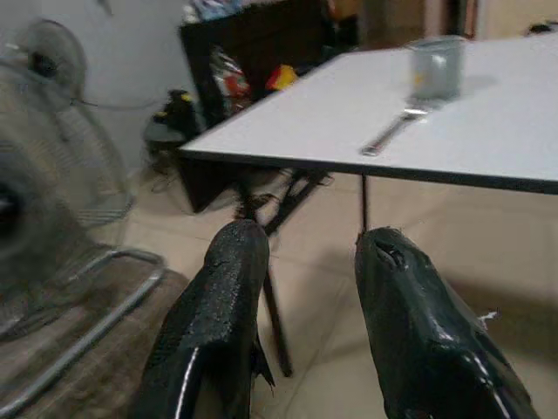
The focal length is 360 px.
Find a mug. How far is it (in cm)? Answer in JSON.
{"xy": [437, 56], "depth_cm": 52.4}
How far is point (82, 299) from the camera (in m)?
0.716
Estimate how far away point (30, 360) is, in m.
0.611
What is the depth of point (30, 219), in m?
0.543
